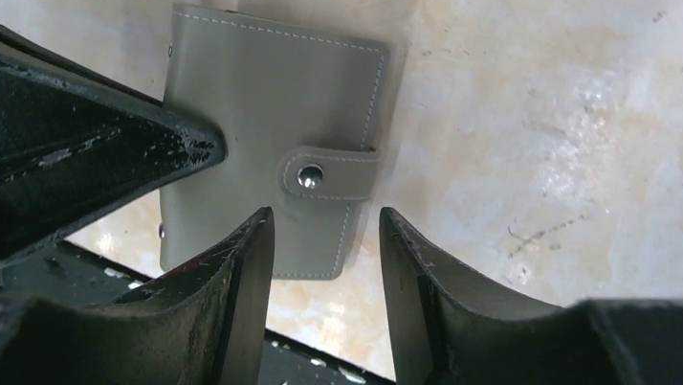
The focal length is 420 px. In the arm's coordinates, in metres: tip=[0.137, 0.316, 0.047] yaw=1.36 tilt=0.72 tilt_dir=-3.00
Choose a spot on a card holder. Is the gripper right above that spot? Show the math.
Card holder: at (279, 80)
Where the gripper would land: (338, 203)
Gap right in the image ≈ -0.018 m
Gap up in the image ≈ 0.047 m
Image right, in the arm's axes = (cos(yaw), sin(yaw)) = (cos(1.36), sin(1.36)) = (0.209, 0.978)
Image up, in the arm's axes = (-sin(yaw), cos(yaw)) = (-0.978, 0.209)
Move = gap right × image right + gap up × image up = -0.018 × (0.209, 0.978) + 0.047 × (-0.978, 0.209) = (-0.050, -0.008) m
New position = tip + move = (0.137, 0.316) + (-0.050, -0.008) = (0.087, 0.308) m
Length of the move = √((-0.050)² + (-0.008)²) = 0.051 m
Lined up (within 0.02 m)? 0.051 ≥ 0.02, so no
